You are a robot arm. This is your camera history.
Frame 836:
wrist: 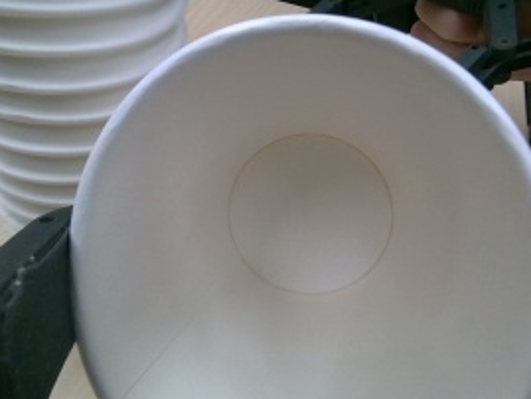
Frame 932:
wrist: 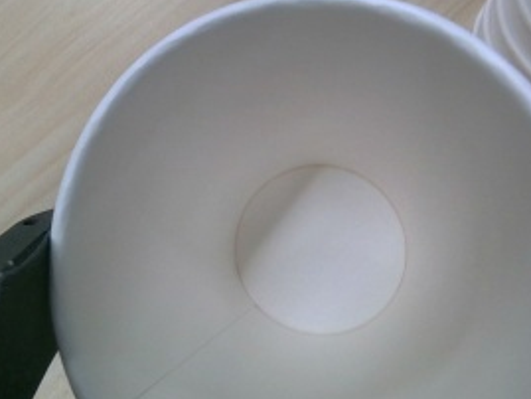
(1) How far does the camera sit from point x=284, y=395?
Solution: Approx. 8.2cm
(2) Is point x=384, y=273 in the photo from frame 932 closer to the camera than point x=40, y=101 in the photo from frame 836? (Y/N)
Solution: Y
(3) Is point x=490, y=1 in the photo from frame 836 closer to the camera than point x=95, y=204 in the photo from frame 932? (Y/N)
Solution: N
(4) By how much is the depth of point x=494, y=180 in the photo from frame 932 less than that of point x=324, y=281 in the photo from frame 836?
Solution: 3.5cm
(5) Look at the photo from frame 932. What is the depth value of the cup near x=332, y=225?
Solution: Approx. 10.2cm
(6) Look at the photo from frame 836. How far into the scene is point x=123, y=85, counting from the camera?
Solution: Approx. 13.2cm
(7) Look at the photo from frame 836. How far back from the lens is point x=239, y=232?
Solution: Approx. 10.3cm
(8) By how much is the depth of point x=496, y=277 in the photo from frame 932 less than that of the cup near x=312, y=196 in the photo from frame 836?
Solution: 3.2cm
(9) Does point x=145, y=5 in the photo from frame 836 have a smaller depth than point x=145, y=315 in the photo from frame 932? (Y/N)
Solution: N
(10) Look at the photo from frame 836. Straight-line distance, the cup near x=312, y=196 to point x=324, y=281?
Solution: Approx. 2.0cm
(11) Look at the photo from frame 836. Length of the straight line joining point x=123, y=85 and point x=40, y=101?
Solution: Approx. 2.5cm
